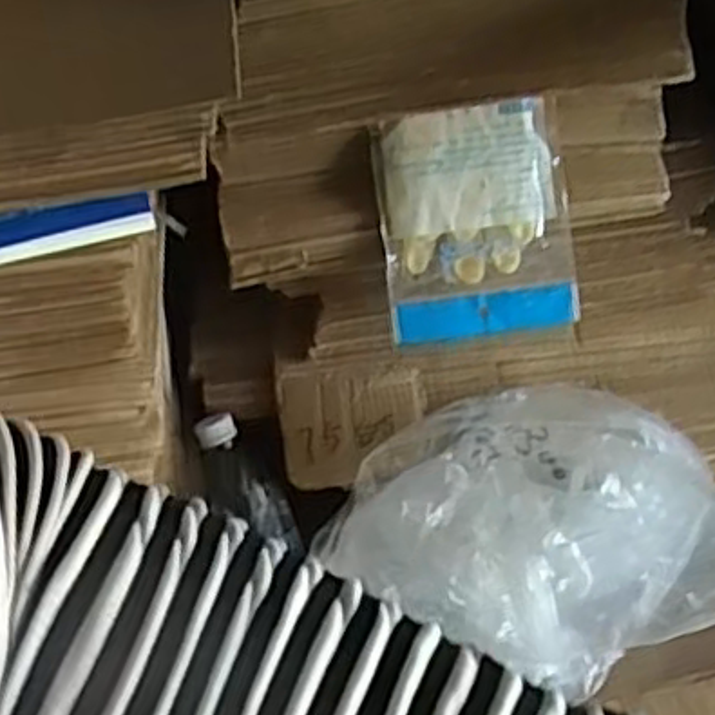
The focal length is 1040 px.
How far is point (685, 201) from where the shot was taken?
83.3 centimetres

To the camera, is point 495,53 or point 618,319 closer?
point 495,53

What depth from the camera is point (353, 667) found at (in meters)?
0.263

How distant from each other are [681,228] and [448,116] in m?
0.227

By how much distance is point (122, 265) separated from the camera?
2.183ft

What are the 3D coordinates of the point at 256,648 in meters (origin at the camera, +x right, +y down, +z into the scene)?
(-0.025, 0.072, 0.263)

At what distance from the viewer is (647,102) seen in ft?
2.495

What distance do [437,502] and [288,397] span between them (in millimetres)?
171

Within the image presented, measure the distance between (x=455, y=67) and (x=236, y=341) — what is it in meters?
0.297

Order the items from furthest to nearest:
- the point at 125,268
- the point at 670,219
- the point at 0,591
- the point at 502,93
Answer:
the point at 670,219 > the point at 502,93 > the point at 125,268 > the point at 0,591

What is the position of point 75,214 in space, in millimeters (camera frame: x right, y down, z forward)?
(-161, -82, 614)

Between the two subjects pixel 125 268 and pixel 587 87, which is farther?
pixel 587 87

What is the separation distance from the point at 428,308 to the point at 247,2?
10.00 inches

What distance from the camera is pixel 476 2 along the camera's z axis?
0.716 meters

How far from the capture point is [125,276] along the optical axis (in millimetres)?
671

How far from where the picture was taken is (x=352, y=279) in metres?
0.829

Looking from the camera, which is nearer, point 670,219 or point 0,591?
point 0,591

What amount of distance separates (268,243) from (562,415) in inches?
10.00

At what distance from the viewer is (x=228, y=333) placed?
877 millimetres

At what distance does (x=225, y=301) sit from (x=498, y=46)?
0.304 meters

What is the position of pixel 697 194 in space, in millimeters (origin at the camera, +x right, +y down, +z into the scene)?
(281, -135, 834)

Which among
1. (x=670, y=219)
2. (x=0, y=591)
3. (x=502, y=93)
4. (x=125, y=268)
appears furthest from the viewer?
(x=670, y=219)

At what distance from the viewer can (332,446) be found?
846mm
